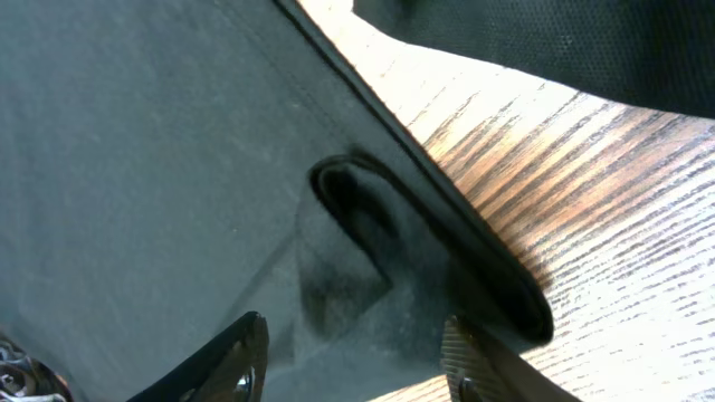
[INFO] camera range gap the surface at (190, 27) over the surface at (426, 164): 25 mm
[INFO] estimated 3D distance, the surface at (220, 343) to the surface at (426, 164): 72 mm
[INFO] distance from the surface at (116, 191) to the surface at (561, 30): 231 mm
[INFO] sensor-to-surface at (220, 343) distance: 73 mm
